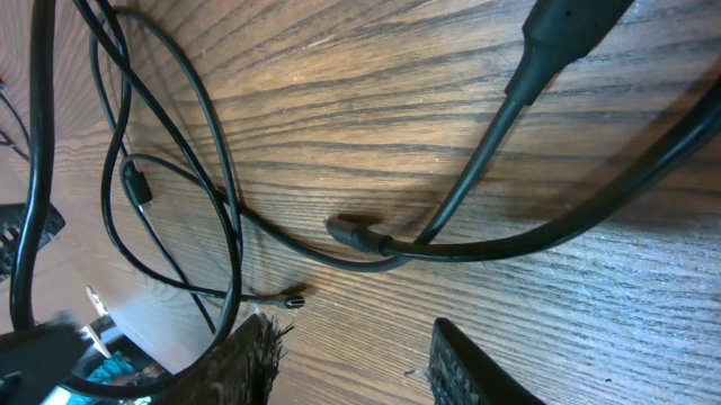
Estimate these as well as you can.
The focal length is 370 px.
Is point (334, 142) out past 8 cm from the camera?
Yes

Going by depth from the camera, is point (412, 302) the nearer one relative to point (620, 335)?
No

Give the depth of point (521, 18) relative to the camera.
About 8.2 cm

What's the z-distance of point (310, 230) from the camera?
About 17.0 cm

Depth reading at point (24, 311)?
About 11.4 cm

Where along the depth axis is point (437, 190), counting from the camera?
About 11.7 cm

